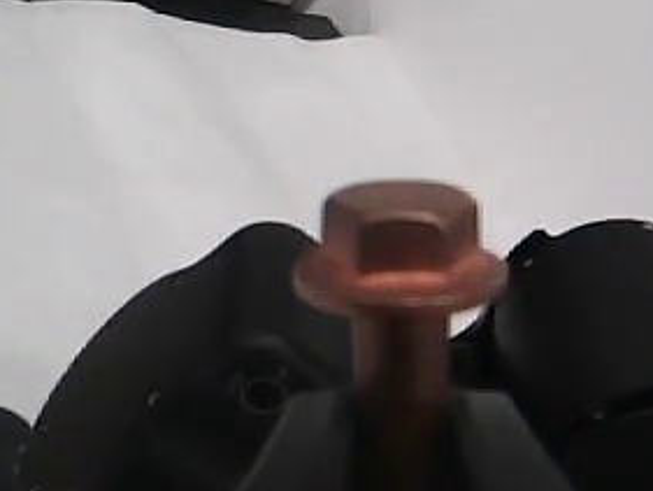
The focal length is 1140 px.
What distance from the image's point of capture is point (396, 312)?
9.9cm

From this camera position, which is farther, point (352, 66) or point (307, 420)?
point (352, 66)

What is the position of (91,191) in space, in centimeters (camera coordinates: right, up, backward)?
(-11.9, 2.8, -59.2)

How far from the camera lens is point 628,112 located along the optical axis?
2.790 ft

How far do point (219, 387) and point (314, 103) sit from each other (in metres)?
0.64

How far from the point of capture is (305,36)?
938 mm

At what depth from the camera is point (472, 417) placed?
4.25 inches

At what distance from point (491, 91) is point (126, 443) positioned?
746 mm

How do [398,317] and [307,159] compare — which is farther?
[307,159]

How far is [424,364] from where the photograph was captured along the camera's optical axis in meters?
0.10

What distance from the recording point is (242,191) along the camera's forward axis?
2.251 ft

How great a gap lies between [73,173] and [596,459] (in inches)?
16.70

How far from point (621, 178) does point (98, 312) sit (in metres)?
0.47

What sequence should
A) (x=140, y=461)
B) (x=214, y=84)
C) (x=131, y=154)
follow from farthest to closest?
(x=214, y=84)
(x=131, y=154)
(x=140, y=461)

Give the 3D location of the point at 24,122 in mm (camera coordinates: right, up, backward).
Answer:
(-154, 63, -593)

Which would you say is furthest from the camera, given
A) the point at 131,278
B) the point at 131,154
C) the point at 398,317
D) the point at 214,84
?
the point at 214,84

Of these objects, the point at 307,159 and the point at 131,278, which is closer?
the point at 131,278

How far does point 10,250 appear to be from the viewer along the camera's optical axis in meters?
0.53

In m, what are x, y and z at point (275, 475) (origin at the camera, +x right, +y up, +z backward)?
(-0.004, -0.019, -0.098)

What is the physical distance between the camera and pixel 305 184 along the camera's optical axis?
0.74 m

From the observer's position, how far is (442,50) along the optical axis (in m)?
0.94

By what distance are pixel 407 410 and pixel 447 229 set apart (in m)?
0.02
